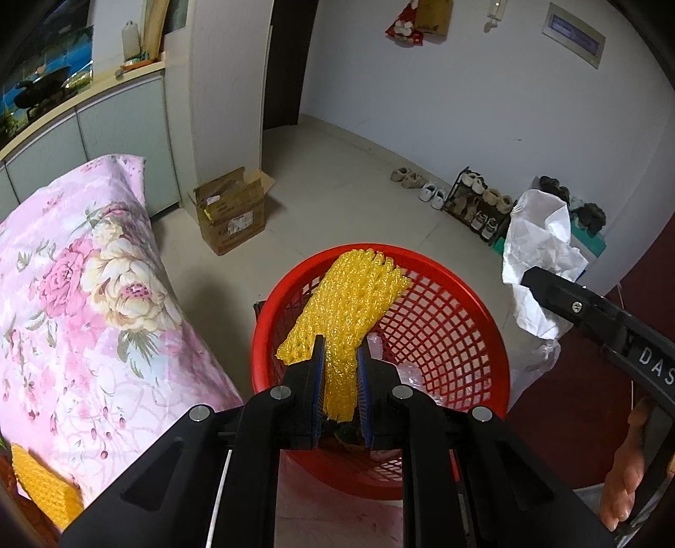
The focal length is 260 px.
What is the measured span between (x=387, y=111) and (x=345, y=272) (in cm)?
194.2

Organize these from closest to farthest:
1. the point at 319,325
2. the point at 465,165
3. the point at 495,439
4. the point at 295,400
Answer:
the point at 495,439, the point at 295,400, the point at 319,325, the point at 465,165

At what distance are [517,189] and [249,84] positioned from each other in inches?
63.24

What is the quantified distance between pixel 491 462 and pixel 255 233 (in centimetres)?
116.5

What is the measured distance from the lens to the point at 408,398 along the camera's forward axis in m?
0.073

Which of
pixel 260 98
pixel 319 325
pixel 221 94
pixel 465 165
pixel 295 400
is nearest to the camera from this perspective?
pixel 295 400

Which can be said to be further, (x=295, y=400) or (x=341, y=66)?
(x=341, y=66)

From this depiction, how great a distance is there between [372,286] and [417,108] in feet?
6.055

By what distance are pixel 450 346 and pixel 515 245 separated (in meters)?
0.155

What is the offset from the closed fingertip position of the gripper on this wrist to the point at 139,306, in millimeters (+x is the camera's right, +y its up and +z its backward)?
(-136, 17, -10)

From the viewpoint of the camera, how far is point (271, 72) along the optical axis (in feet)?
4.852

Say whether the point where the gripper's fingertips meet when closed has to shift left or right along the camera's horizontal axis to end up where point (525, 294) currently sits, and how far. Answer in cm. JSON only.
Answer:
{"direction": "right", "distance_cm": 9.8}

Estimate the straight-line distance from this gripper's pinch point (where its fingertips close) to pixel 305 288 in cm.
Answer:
8.9

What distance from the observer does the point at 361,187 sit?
1.504 meters

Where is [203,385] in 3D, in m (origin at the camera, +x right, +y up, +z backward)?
(-0.081, -0.064, -0.134)

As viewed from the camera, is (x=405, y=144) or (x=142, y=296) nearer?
(x=142, y=296)

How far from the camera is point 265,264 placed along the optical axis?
3.388ft

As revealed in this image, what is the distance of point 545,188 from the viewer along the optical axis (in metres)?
1.029

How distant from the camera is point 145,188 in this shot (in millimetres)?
896

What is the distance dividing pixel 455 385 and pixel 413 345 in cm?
7.3

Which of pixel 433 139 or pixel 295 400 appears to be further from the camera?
pixel 433 139

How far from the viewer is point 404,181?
62.52 inches

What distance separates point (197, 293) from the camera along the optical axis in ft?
2.920

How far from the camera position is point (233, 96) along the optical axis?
706 millimetres

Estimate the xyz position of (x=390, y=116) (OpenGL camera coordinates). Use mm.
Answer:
(385, 1192, -1597)

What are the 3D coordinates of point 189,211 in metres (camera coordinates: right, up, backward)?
(-0.719, 0.336, -1.093)

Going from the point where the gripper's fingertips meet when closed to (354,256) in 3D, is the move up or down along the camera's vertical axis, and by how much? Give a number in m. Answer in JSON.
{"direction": "up", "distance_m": 0.046}
